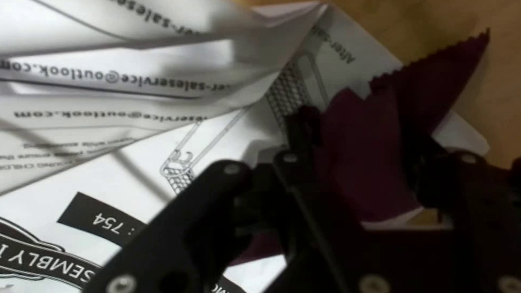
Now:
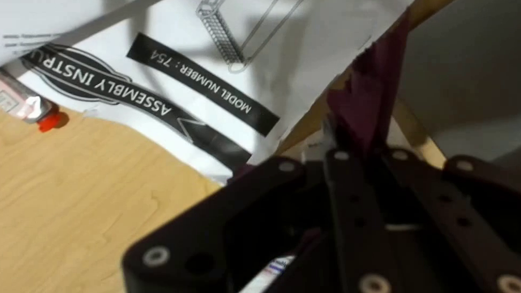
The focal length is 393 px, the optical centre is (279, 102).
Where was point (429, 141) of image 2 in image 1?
out of view
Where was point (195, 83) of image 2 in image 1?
hidden
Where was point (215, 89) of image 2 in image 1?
hidden
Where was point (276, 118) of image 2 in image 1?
out of view
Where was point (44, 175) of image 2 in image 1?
out of view
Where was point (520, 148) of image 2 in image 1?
out of view
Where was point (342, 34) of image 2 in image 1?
hidden
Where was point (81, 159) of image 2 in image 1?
out of view
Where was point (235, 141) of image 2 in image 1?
out of view
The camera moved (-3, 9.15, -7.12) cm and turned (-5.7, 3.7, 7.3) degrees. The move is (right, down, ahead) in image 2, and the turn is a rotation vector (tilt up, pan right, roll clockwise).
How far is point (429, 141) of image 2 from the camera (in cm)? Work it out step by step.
Match in image 1: out of view, so can't triangulate
Depth ≈ 33.1 cm
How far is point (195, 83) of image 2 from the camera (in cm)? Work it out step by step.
Match in image 1: hidden, so can't triangulate
Depth ≈ 28.1 cm
